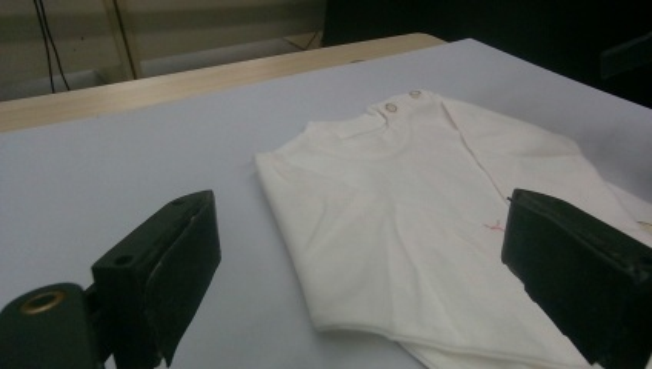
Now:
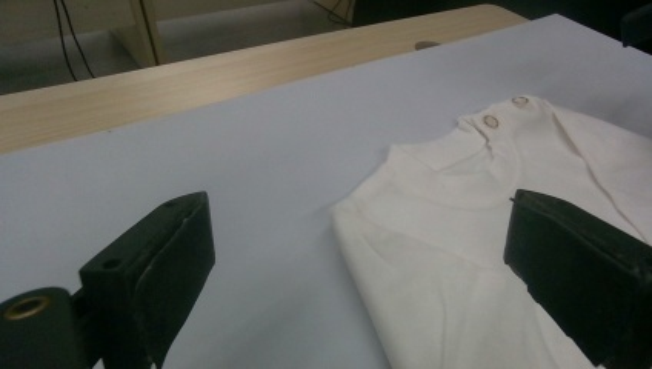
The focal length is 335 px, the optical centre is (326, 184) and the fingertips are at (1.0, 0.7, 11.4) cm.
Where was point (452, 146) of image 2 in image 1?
[358, 124]
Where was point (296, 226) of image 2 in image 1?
[230, 171]
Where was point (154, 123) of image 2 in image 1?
[132, 112]
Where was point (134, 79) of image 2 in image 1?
[117, 89]
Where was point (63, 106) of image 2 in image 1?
[59, 106]
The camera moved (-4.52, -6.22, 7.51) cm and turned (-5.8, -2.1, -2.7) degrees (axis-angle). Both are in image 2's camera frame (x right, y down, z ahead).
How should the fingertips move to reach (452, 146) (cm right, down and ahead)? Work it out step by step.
Same point in image 1: (358, 124)
Lens distortion: small
Corrected for the turn = (358, 124) rotated by (5.8, 2.1, 2.7) degrees = (375, 90)
Shift in x = 375 - 452 = -77 px
Pixels from centre = 375 - 326 = 49 px
Depth = (focal length · move right - pixels from centre · move ahead) / shift = (335 · (-4.52) - 49 · 7.51) / (-77) = (-1514.2 - 367.99) / (-77) = -1882.19 / (-77) = 24.4 cm
Right of the camera = (x - centre x) · depth / focal length = (452 - 326) · 24.4 / 335 = 9.2 cm
Down from the camera = (y - centre y) · depth / focal length = (146 - 184) · 24.4 / 335 = -2.8 cm
Offset = (right, down, depth) - fingertips = (9.2, -2.8, 24.4) - (1.0, 0.7, 11.4) = (8.2, -3.5, 13.0) cm
Between the fingers? no
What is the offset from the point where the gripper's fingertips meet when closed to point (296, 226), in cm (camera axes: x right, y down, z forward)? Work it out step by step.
Same point in image 1: (230, 171)
Lens distortion: small
Corrected for the turn = (230, 171) rotated by (5.8, 2.1, 2.7) degrees = (244, 133)
Shift in y = 133 - 226 = -93 px
Pixels from centre = 133 - 184 = -51 px
Depth = (focal length · move down - pixels from centre · move ahead) / shift = (335 · (-6.22) - (-51) · 7.51) / (-93) = (-2083.7 - (-383.01)) / (-93) = -1700.69 / (-93) = 18.3 cm
Right of the camera = (x - centre x) · depth / focal length = (296 - 326) · 18.3 / 335 = -1.6 cm
Down from the camera = (y - centre y) · depth / focal length = (226 - 184) · 18.3 / 335 = 2.3 cm
Offset = (right, down, depth) - fingertips = (-1.6, 2.3, 18.3) - (1.0, 0.7, 11.4) = (-2.6, 1.6, 6.9) cm
Between the fingers? no
